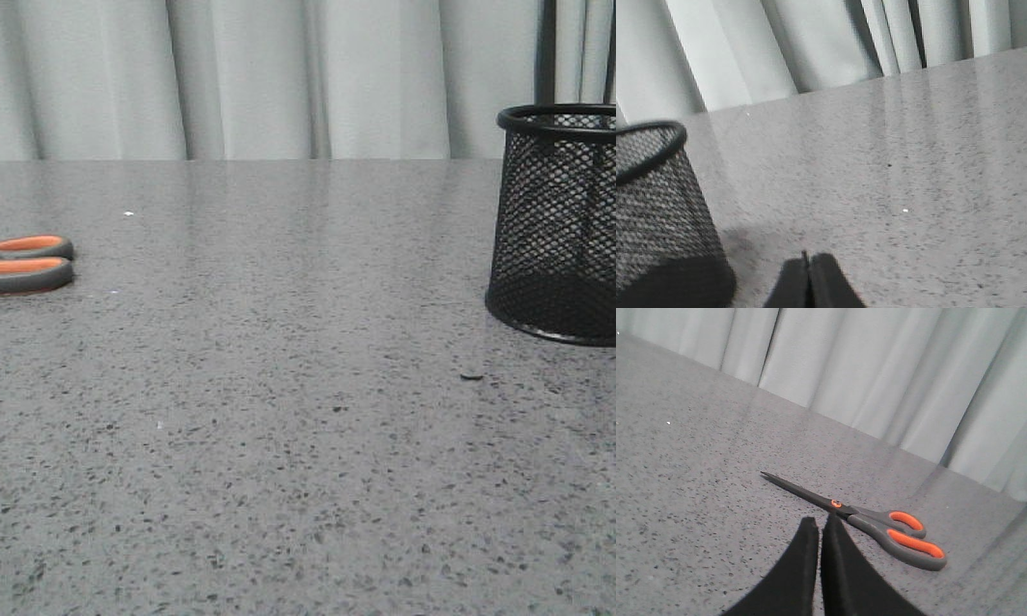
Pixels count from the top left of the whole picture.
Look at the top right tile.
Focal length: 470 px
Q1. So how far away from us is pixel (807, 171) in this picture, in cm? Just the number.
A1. 39.1

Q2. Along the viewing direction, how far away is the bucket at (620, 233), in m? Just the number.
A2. 0.217

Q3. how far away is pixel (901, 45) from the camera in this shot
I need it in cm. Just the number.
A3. 59.4

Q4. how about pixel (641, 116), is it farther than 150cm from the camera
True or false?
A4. False

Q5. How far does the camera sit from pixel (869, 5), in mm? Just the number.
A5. 581

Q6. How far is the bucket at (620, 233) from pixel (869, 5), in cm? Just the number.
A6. 45.0

